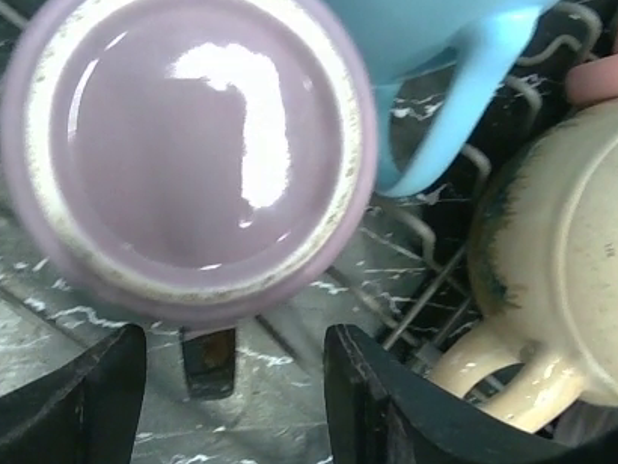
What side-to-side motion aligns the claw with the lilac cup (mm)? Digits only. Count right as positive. -9
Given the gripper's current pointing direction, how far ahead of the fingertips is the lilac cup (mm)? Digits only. 20
